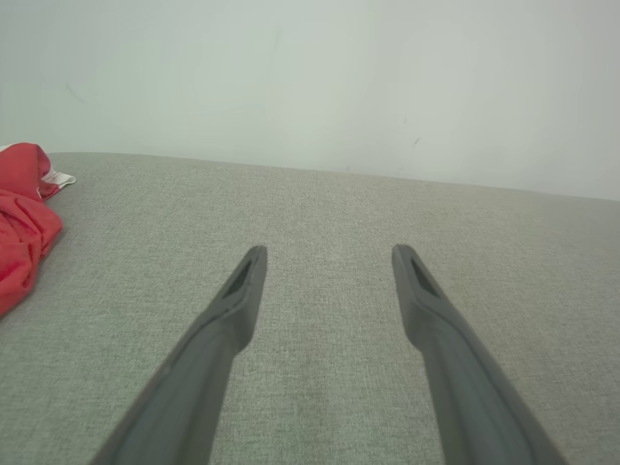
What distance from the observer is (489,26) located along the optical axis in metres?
0.479

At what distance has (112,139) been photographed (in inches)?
21.84

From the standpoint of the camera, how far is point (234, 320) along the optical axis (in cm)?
7.8

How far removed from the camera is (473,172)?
24.41 inches

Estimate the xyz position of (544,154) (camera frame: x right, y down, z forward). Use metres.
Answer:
(0.480, -0.160, 0.603)

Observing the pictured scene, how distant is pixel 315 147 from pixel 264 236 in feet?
1.138

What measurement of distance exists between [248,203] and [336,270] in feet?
0.410

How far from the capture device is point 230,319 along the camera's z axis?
7.7cm

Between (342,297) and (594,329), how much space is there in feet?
0.690

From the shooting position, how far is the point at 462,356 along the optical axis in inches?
2.48

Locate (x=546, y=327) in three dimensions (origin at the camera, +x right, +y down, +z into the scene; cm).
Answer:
(18.6, 7.5, 22.7)

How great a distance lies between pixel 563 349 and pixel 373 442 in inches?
6.57

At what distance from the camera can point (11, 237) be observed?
0.217 m

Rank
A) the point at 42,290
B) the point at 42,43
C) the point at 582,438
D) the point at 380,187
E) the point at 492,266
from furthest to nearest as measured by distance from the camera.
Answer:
the point at 42,43 > the point at 380,187 > the point at 492,266 > the point at 42,290 > the point at 582,438

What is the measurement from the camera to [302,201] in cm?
33.4

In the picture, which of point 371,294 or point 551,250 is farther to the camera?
point 551,250

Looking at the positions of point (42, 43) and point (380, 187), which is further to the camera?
point (42, 43)

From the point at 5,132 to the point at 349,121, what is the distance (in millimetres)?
590

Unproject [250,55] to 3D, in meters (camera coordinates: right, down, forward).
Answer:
(-0.091, -0.275, 0.492)

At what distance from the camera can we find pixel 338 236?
0.937 feet

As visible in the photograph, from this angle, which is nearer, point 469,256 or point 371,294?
point 371,294

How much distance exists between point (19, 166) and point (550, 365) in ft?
1.459

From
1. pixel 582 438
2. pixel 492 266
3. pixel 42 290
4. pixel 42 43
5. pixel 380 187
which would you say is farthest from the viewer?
pixel 42 43
